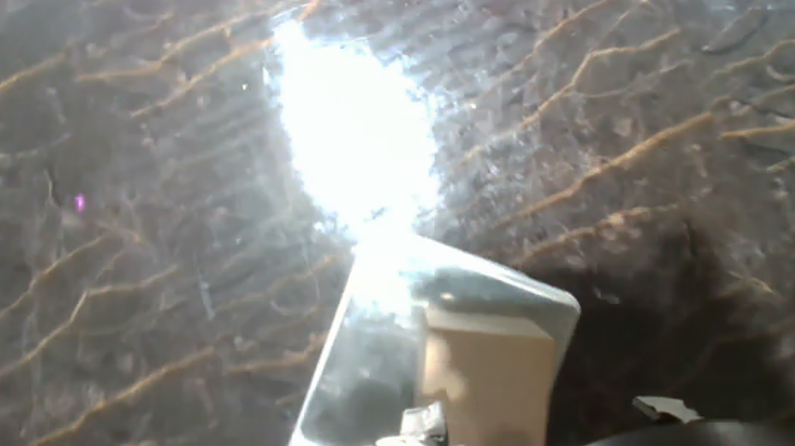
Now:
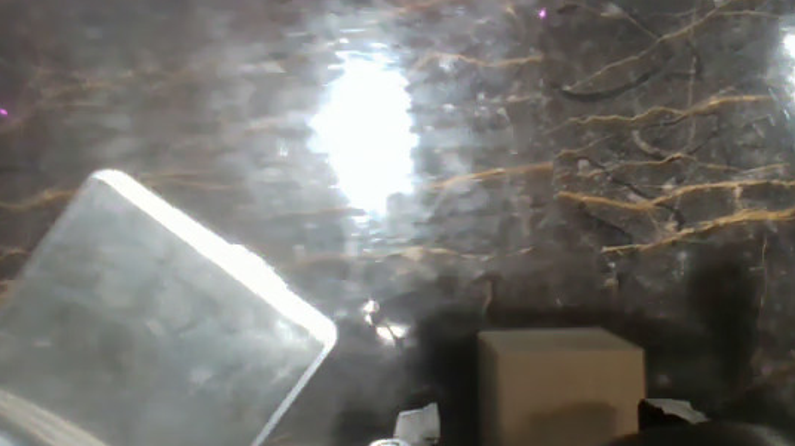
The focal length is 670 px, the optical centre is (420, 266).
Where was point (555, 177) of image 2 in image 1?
[715, 122]
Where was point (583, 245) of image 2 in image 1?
[752, 171]
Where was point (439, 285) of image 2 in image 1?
[645, 237]
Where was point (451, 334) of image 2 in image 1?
[664, 273]
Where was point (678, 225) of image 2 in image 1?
out of view
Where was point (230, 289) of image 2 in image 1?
[488, 289]
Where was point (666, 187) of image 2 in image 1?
out of view
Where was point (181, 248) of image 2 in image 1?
[440, 268]
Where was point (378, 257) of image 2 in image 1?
[591, 229]
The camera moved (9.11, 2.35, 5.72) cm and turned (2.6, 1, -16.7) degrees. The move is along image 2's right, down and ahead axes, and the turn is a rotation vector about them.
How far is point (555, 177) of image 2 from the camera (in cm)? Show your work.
Match in image 1: (715, 122)
Lens distortion: small
With the camera's turn undone = (715, 122) rotated by (-2.6, -1, 16.7) degrees = (724, 242)
Parallax in x = 724 - 555 = 169 px
Pixels from centre = 724 - 420 = 304 px
Depth = (focal length * move right - pixels from centre * move ahead) / parallax = (670 * 9.11 - 304 * 5.72) / 169 = (6103.7 - 1738.88) / 169 = 4364.82 / 169 = 25.8 cm
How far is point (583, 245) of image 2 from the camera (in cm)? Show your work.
Match in image 1: (752, 171)
Lens distortion: small
With the camera's turn undone = (752, 171) rotated by (-2.6, -1, 16.7) degrees = (746, 299)
Parallax in x = 746 - 583 = 163 px
Pixels from centre = 746 - 420 = 326 px
Depth = (focal length * move right - pixels from centre * move ahead) / parallax = (670 * 9.11 - 326 * 5.72) / 163 = (6103.7 - 1864.72) / 163 = 4238.98 / 163 = 26.0 cm
